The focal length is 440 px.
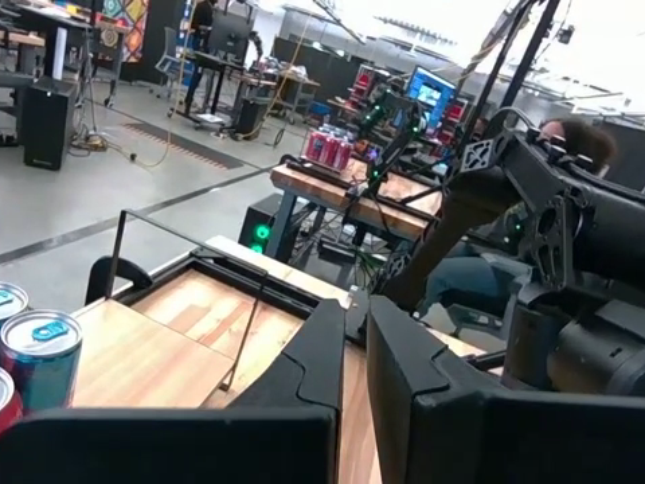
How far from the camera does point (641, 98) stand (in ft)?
14.761

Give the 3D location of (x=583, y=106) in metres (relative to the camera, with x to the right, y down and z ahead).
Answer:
(2.838, -1.468, 4.818)

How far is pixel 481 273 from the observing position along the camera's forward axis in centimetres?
195.7

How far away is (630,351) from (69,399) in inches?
14.29

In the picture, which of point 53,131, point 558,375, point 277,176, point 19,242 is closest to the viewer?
point 558,375

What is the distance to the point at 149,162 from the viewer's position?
14.371 ft

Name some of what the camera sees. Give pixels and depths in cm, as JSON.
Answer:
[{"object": "shelf cans", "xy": [45, 369], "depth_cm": 28.9}]

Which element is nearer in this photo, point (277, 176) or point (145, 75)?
point (277, 176)

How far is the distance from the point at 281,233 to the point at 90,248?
127.1cm

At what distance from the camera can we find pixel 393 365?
7.2 cm

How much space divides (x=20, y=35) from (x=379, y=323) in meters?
4.229

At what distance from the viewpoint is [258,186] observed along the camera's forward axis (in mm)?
4751

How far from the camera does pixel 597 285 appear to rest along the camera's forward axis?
0.271 meters

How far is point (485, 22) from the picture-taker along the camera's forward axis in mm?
4796

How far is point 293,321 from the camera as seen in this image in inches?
30.98

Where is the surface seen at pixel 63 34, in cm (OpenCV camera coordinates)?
(-222.7, -178.7, 363.4)

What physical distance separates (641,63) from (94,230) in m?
5.247
